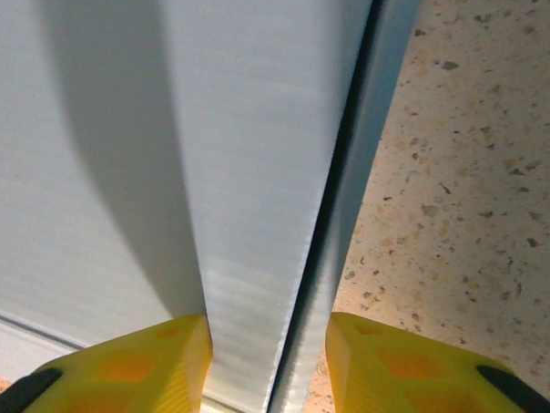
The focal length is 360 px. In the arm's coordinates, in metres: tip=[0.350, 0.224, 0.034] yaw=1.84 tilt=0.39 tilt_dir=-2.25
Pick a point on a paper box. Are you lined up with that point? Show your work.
Paper box: pixel (95, 158)
Going straight down, the gripper lands at: (266, 328)
Gap right in the picture ≈ -0.045 m
Gap up in the picture ≈ 0.045 m
Picture right, in the arm's axes = (cos(yaw), sin(yaw)) = (cos(1.84), sin(1.84)) = (-0.266, 0.964)
Picture up, in the arm's axes = (-sin(yaw), cos(yaw)) = (-0.964, -0.266)
Move = gap right × picture right + gap up × picture up = -0.045 × (-0.266, 0.964) + 0.045 × (-0.964, -0.266) = (-0.031, -0.055) m
Target = tip + move = (0.350, 0.224) + (-0.031, -0.055) = (0.319, 0.169) m
Length of the move = √((-0.031)² + (-0.055)²) = 0.063 m
Lined up (within 0.02 m)? 0.063 ≥ 0.02, so no
